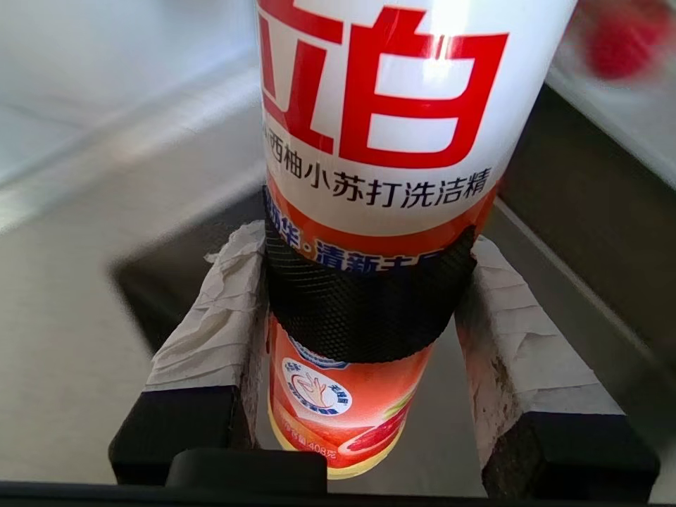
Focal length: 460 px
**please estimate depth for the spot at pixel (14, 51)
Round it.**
It's 33 centimetres away.

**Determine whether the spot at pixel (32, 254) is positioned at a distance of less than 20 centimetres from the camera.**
no

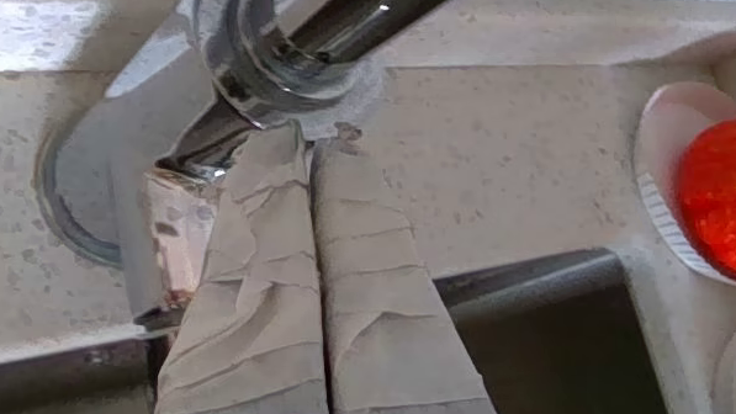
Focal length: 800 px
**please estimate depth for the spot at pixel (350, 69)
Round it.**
It's 17 centimetres away.

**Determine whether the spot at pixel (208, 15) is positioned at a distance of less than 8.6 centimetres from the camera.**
no

